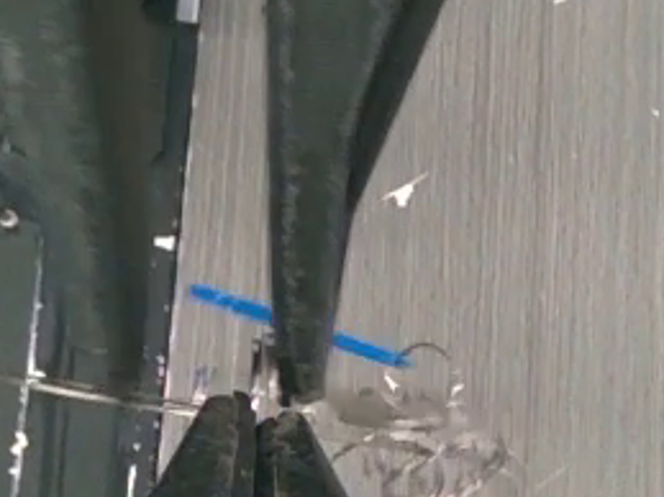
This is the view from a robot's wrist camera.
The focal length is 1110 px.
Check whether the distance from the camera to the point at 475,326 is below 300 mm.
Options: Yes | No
No
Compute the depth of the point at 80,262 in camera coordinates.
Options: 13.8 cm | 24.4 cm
13.8 cm
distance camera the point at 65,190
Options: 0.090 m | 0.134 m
0.134 m
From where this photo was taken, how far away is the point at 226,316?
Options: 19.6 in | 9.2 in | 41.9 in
19.6 in
